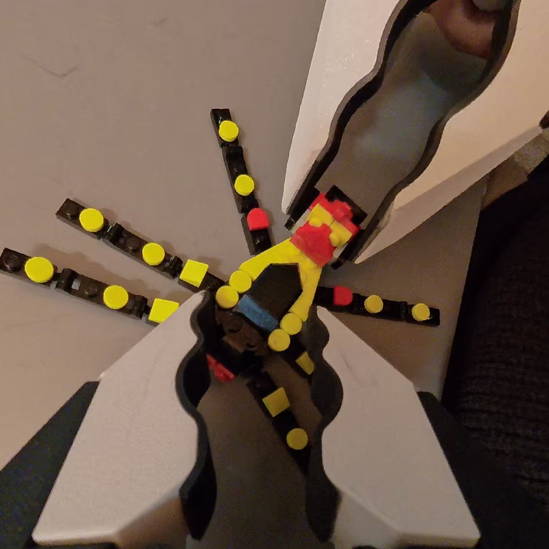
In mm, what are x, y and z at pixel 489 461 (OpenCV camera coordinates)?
(41, 37, 71)

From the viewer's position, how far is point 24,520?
58mm

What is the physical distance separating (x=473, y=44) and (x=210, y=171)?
11.5 cm

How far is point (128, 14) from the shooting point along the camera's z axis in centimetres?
19.1

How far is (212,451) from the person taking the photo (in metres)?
0.137

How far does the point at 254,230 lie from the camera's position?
16.7cm

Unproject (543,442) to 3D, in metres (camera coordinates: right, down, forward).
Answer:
(0.095, 0.061, 0.133)

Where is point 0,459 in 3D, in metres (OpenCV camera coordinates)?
(-0.088, 0.060, 0.117)

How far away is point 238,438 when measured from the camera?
5.58 inches

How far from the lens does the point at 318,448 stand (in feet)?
0.243

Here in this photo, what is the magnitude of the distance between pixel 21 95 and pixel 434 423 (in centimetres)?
18.2

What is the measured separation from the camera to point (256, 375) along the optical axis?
148 millimetres

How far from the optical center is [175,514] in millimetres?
60

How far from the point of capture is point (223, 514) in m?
0.130
